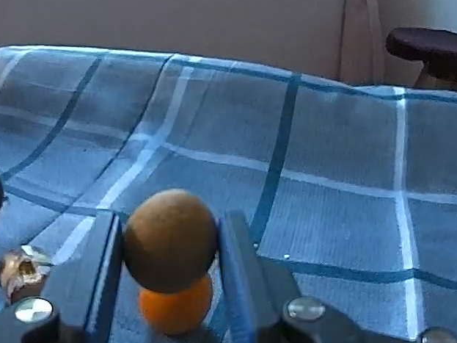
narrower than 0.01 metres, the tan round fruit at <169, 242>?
No.
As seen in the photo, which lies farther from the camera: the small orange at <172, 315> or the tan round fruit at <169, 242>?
It would be the small orange.
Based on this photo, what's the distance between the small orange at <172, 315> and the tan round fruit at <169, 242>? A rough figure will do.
I get 0.10 metres.
